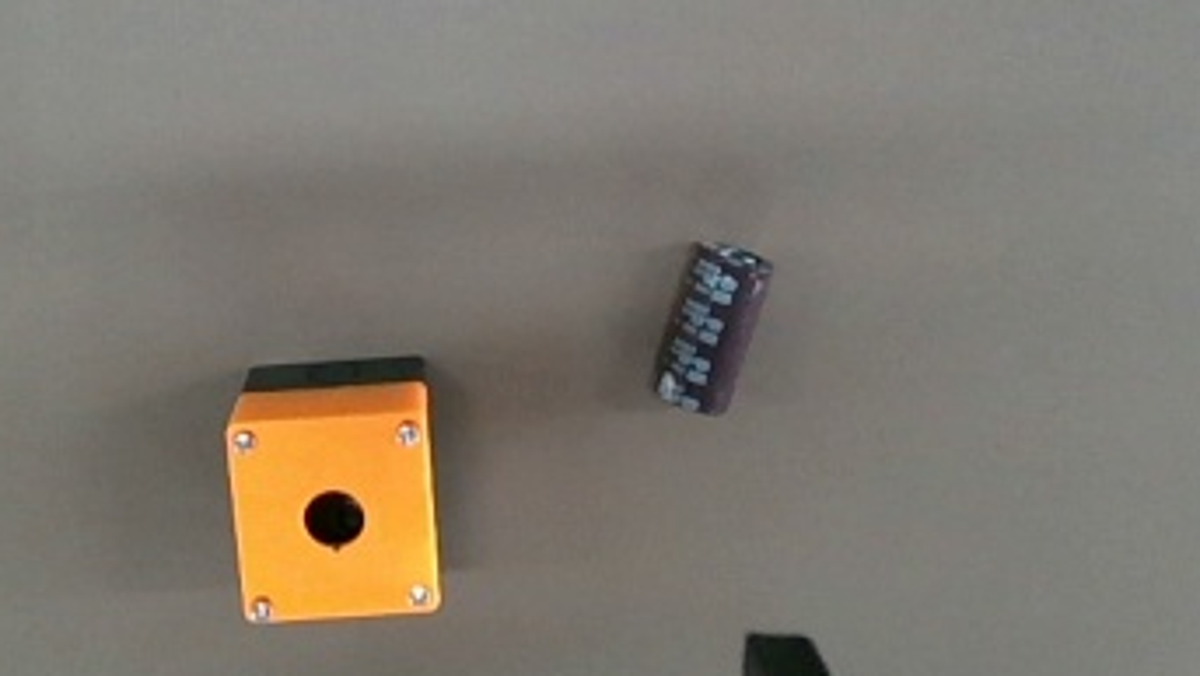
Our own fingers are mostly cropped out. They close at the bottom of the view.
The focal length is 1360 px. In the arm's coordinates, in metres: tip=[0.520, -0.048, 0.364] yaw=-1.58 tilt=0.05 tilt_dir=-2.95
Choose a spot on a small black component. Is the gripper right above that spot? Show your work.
Small black component: pixel (715, 327)
Where the gripper would land: (399, 174)
Offset right in the image ≈ 0.120 m
Offset up in the image ≈ -0.057 m
Image right, in the arm's axes = (cos(yaw), sin(yaw)) = (cos(-1.58), sin(-1.58)) = (-0.009, -1.000)
Image up, in the arm's axes = (-sin(yaw), cos(yaw)) = (1.000, -0.009)
Move = offset right × image right + offset up × image up = 0.120 × (-0.009, -1.000) + (-0.057) × (1.000, -0.009) = (-0.058, -0.119) m
New position = tip + move = (0.520, -0.048) + (-0.058, -0.119) = (0.462, -0.167) m
Distance to move = √((-0.058)² + (-0.119)²) = 0.132 m
Lined up (within 0.02 m)? 0.132 ≥ 0.02, so no
